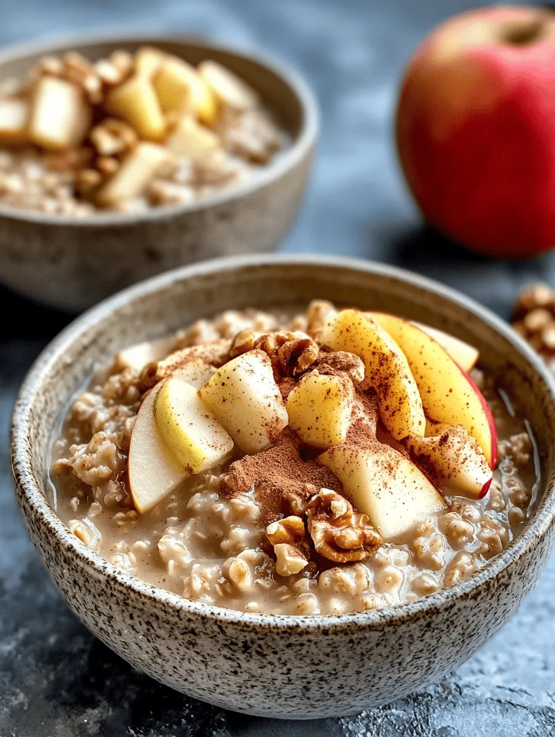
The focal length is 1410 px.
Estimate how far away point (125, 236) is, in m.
0.489
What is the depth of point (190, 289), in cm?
44.7
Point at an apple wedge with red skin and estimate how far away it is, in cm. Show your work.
Location: (443, 383)
Edges: (384, 312), (496, 460)
Apparent size = sqrt((496 - 384)^2 + (460 - 312)^2) = 186 px
True size ≈ 5.0 cm
Distance from the camera = focal length * true size / apparent size = 1410 * 5.0 / 186 = 37.9 cm
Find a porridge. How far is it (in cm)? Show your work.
Location: (295, 463)
Edges: (55, 459), (534, 463)
Apparent size = sqrt((534 - 55)^2 + (463 - 459)^2) = 479 px
True size ≈ 12.6 cm
Distance from the camera = focal length * true size / apparent size = 1410 * 12.6 / 479 = 37.1 cm
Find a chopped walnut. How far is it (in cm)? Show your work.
Location: (279, 349)
Edges: (233, 340), (317, 358)
Apparent size = sqrt((317 - 233)^2 + (358 - 340)^2) = 86 px
True size ≈ 2.3 cm
Distance from the camera = focal length * true size / apparent size = 1410 * 2.3 / 86 = 37.7 cm
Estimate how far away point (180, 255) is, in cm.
50.4
